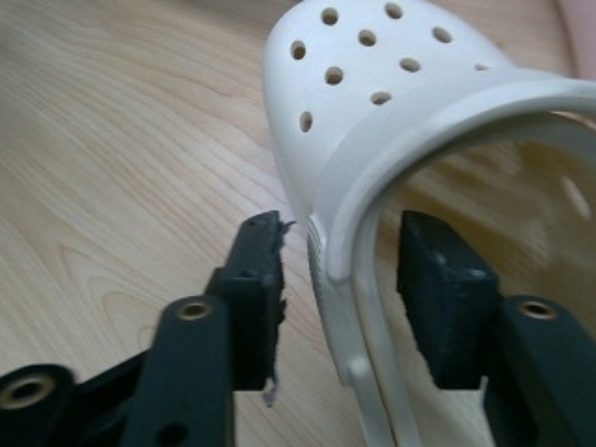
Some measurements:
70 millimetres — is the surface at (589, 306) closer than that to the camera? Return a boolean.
False
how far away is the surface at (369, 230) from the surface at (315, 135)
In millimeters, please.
38 millimetres
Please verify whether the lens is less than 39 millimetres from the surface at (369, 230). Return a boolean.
False
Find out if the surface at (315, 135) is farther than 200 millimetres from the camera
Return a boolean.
False
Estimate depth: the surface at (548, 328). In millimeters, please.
62 millimetres
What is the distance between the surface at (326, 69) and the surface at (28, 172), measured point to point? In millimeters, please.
227 millimetres
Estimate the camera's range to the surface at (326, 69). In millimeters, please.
129 millimetres
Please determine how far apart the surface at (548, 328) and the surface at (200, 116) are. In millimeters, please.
221 millimetres
